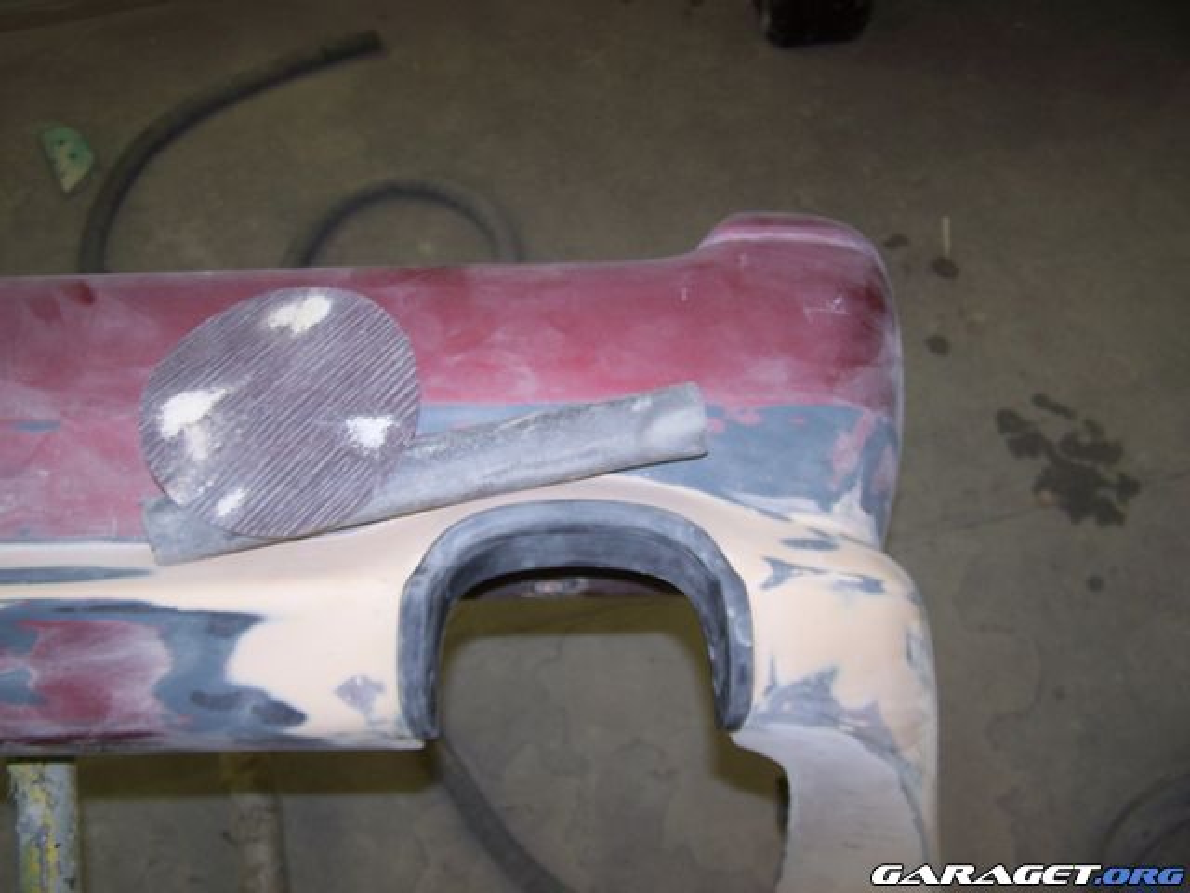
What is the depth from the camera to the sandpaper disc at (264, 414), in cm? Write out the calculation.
Edge pixels: (141, 409), (419, 409)
Physical size across the line of sight ≈ 14.8 cm
Size in the image = 419 - 141 = 278 px
Focal length ≈ 1310 px
Distance = focal length × physical size / size in the image = 1310 × 14.8 / 278 = 69.7 cm
